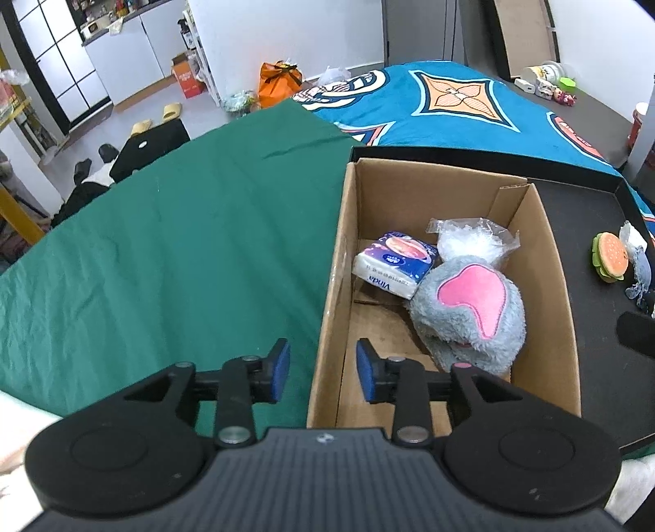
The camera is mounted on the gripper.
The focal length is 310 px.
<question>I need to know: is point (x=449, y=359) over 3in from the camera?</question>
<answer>yes</answer>
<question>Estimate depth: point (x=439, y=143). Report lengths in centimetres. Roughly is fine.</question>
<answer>Looks like 35cm.</answer>
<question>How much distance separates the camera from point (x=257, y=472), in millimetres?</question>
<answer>Its depth is about 47mm.</answer>
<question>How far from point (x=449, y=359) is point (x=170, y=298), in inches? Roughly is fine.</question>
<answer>That's roughly 10in.</answer>
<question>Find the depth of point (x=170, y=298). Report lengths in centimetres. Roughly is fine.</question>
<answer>Estimated at 29cm.</answer>
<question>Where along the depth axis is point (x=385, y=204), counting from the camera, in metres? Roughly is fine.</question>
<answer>About 0.23m.</answer>
